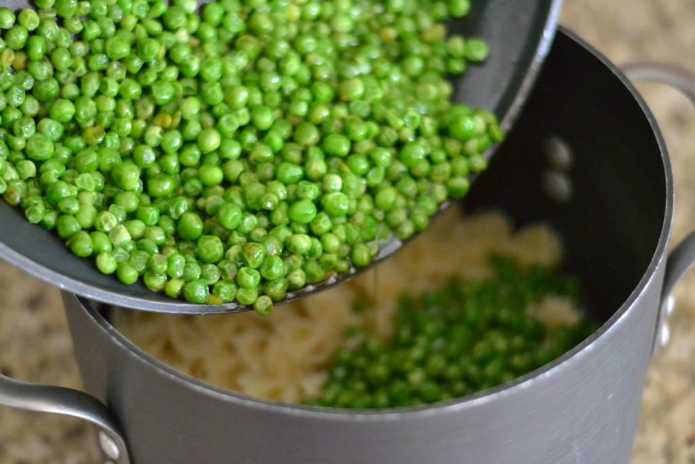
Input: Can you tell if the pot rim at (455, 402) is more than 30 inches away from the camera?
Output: No
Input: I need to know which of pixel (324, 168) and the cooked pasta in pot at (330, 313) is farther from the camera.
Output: The cooked pasta in pot at (330, 313)
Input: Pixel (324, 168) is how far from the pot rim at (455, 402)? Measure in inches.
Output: 5.3 inches
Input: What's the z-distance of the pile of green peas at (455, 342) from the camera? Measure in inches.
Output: 23.3 inches
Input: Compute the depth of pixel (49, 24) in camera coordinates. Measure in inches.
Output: 19.1 inches
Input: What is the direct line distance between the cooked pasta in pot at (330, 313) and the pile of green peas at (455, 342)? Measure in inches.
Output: 2.4 inches
